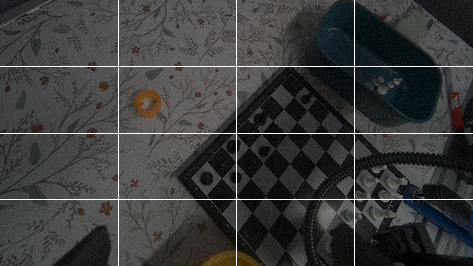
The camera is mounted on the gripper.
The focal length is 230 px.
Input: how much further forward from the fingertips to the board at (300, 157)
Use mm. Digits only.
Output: 237
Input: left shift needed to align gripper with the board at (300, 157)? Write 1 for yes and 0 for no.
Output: 0
